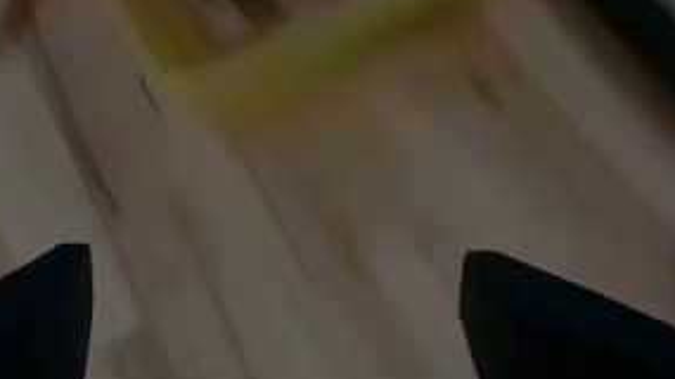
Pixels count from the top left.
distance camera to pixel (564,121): 36.5 cm
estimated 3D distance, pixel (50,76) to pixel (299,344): 18.5 cm
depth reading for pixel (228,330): 33.3 cm
